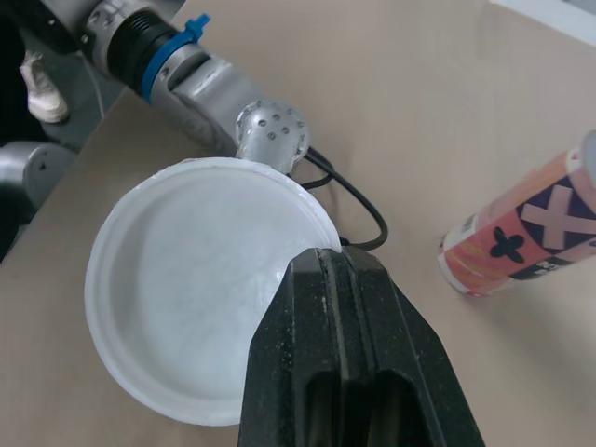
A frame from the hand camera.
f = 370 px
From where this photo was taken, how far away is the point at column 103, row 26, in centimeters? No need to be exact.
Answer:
The point at column 103, row 26 sits about 25 cm away.
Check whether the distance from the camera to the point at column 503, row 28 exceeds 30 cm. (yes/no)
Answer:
yes
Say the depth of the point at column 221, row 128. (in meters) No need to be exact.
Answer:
Around 0.26 m.
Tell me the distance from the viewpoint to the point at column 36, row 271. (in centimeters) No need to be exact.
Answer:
About 24 cm.
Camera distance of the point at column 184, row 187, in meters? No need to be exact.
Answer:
About 0.11 m.
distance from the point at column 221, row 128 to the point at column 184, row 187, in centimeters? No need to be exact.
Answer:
It comes to 17 cm.
